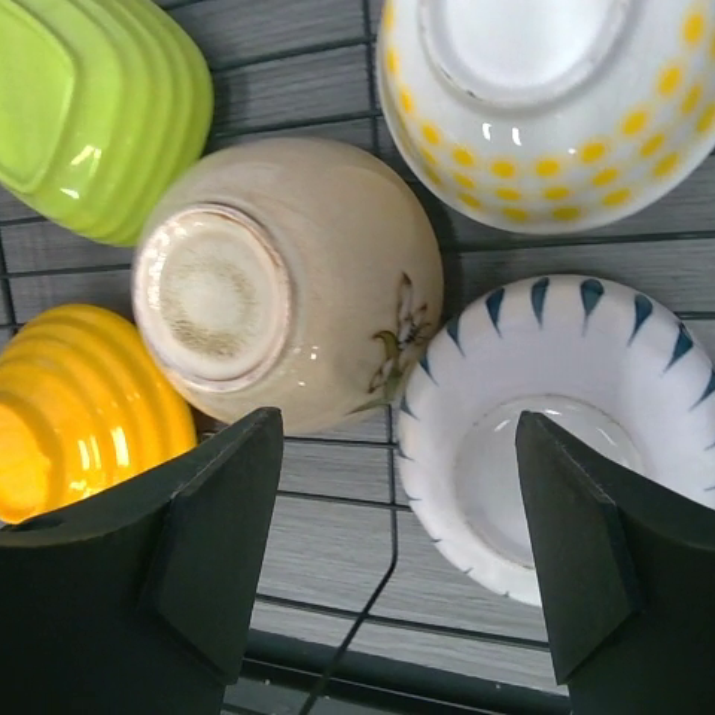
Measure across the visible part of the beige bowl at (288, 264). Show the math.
Real size ~ 10.3 cm
Opposite edges: (136, 256), (439, 310)
Size in pixels = sqrt((439 - 136)**2 + (310 - 256)**2) = 308 px
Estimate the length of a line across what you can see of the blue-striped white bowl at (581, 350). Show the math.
Real size ~ 9.8 cm
Opposite edges: (410, 501), (703, 351)
Size in pixels = sqrt((703 - 410)**2 + (501 - 351)**2) = 329 px
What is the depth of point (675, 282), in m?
0.213
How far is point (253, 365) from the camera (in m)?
0.179
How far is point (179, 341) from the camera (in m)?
0.188
